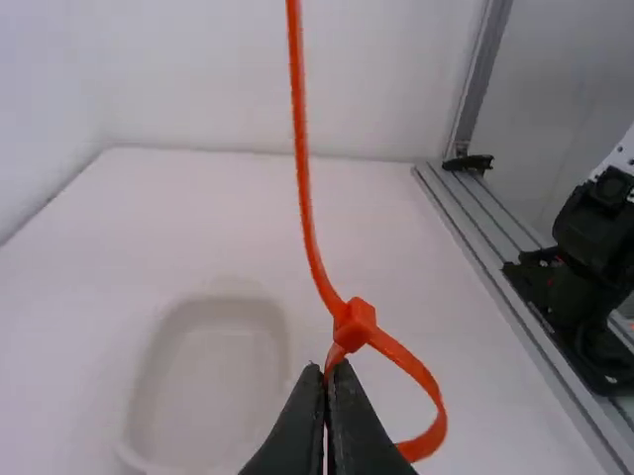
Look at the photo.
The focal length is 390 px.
Guess how far the spot at [58, 290] is from the lens.
A. 0.463m B. 0.103m C. 0.218m
A. 0.463m

Quick one: depth of the shallow dish at pixel [219, 300]?
A. 0.196m B. 0.426m
B. 0.426m

is the spot at [539, 397] further away than 0.24m from cam
A. Yes B. No
A. Yes

